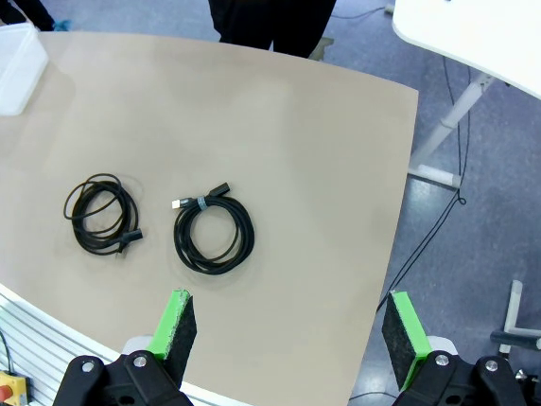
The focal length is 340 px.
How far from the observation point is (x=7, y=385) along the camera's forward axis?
550mm

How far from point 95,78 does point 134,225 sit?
0.35 m

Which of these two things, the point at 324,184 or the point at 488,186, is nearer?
the point at 324,184

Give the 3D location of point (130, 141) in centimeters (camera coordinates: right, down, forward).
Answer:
(-25.7, -11.3, 58.8)

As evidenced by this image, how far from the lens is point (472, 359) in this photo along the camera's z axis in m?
1.24

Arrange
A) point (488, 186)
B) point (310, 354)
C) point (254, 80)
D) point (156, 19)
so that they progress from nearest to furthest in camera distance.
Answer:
point (310, 354) < point (254, 80) < point (488, 186) < point (156, 19)

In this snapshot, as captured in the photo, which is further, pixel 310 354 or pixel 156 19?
pixel 156 19

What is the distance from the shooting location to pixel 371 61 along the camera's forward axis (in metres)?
1.63

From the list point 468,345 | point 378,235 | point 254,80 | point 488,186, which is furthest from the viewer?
point 488,186

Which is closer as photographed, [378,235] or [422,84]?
[378,235]

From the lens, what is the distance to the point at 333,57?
1.64 m

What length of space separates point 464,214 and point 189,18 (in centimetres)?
183.6

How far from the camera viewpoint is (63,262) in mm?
535

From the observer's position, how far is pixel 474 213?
140.1 cm

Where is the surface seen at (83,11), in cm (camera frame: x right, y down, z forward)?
(-134.7, -137.5, 193.6)

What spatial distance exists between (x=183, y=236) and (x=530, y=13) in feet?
3.50

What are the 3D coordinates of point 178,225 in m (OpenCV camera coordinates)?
(-0.143, 0.035, 0.520)

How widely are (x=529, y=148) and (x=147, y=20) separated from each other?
234.7cm

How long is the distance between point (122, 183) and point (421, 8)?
74.7cm

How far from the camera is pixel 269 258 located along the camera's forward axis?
520 millimetres

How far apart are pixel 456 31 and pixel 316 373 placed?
0.76 meters

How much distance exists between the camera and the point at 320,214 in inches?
21.01

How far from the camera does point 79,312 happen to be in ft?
1.67
